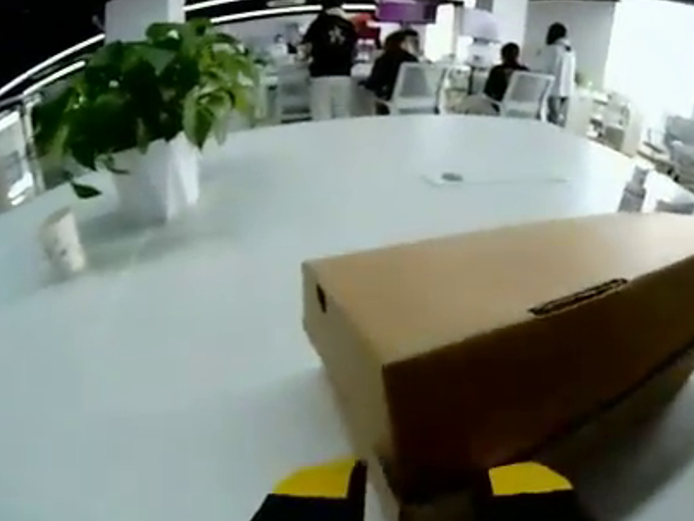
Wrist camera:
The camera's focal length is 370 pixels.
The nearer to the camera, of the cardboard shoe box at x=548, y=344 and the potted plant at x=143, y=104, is the cardboard shoe box.
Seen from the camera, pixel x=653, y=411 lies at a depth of 0.19 m.
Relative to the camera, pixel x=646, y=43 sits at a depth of 3.08 m.
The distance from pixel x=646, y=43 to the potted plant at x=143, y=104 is 5.79 m.
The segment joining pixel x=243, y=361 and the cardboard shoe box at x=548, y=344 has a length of 0.25 m.
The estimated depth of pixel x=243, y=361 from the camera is 0.28 m.
